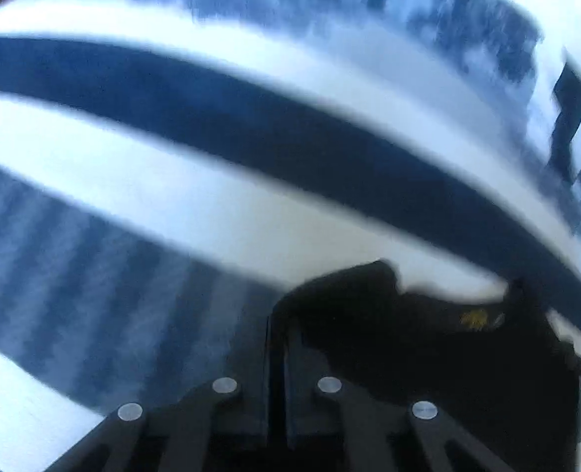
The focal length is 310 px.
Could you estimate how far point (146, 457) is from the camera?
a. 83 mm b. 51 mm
b
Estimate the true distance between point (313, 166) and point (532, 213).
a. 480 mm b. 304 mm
b
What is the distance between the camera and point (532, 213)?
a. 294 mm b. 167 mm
a
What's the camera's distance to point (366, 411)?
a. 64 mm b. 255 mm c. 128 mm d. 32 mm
a
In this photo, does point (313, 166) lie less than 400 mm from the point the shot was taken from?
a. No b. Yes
b
